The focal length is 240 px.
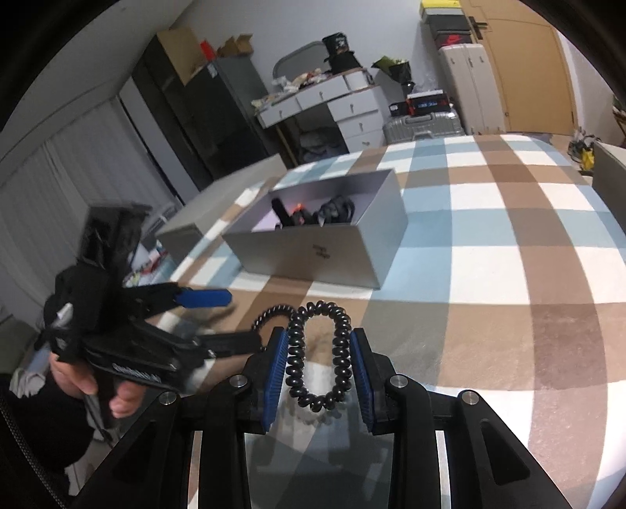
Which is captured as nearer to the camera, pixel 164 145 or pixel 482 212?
pixel 482 212

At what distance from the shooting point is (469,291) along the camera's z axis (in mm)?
151

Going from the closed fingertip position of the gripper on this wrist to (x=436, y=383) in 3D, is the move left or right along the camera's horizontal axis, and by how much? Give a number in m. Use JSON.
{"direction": "right", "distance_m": 0.067}

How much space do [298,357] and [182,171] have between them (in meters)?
3.136

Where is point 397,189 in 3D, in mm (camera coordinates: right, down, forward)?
(73, -77, 208)

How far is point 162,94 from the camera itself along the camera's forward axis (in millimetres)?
1648

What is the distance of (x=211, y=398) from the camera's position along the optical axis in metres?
0.066

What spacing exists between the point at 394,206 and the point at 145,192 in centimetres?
351.5

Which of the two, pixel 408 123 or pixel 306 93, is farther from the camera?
pixel 306 93

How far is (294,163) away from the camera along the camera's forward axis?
6.615ft

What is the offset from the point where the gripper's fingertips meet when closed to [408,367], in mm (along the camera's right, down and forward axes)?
(54, 22, 5)

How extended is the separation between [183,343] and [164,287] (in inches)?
4.49

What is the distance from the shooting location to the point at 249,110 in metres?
1.641

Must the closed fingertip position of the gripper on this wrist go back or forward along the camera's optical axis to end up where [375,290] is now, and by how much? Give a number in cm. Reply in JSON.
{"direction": "forward", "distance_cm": 6.4}

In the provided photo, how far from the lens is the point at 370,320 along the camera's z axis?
0.174 m

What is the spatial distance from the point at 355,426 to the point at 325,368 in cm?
4.9

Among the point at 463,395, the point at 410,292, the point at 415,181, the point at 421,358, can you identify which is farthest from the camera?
the point at 415,181

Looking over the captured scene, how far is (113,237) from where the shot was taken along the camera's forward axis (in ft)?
0.321

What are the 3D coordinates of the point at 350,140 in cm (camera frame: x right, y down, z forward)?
(22.0, -95.1, 155.5)

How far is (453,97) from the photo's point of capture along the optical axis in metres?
1.090

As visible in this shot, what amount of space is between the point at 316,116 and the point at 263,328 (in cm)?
218.3

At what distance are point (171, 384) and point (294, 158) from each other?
2167 millimetres

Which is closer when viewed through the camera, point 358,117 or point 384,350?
point 384,350

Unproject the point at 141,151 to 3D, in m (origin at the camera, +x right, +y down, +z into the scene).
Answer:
(-2.421, -1.638, 2.293)

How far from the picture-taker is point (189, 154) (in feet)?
7.249

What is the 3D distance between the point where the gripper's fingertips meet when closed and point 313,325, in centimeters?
6.5

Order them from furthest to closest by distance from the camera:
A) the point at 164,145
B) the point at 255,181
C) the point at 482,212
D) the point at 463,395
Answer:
the point at 164,145, the point at 255,181, the point at 482,212, the point at 463,395
